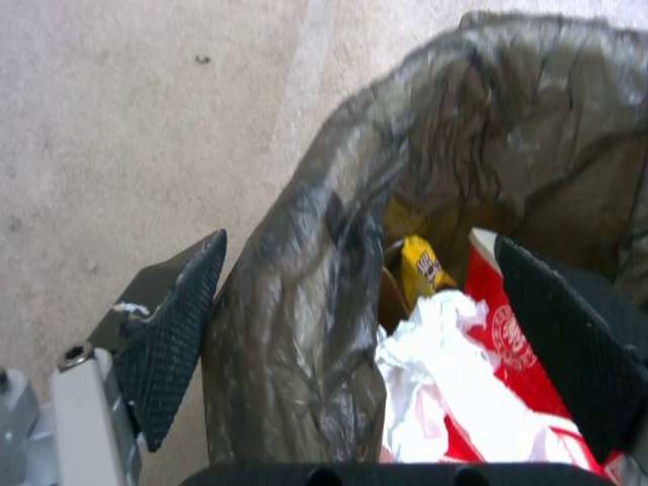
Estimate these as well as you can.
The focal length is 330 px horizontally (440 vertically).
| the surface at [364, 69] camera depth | 0.446 meters |
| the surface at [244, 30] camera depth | 0.437 meters |
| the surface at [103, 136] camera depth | 0.363 meters |
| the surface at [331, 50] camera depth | 0.448 meters |
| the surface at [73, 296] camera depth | 0.312 meters |
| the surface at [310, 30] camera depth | 0.454 meters |
